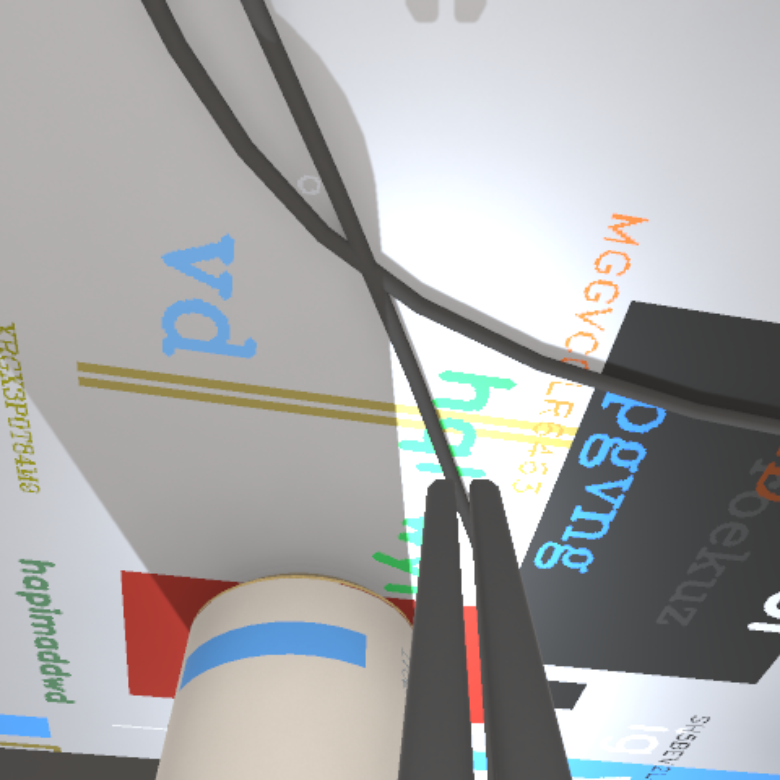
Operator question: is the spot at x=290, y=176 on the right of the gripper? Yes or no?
no
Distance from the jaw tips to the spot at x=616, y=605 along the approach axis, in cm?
5.0 cm along the approach axis.
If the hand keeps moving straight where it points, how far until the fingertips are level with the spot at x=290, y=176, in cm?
4.8 cm more.
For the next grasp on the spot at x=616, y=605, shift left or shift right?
That's right.
